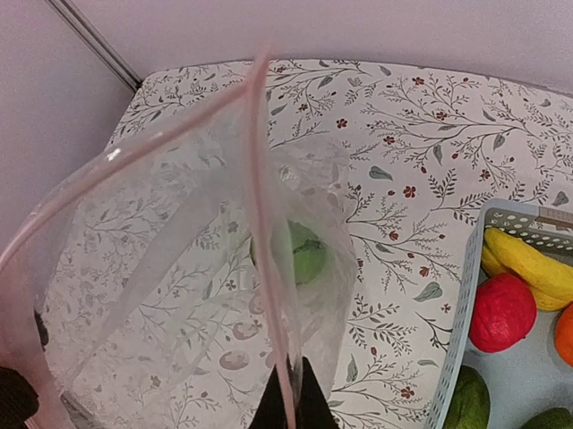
1. Seen through the back of a slide of this image, which side holds the banana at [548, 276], right or left?
A) right
B) left
B
2. After exchanging the two side halves of this picture, would the right half contain the banana?
A) yes
B) no
B
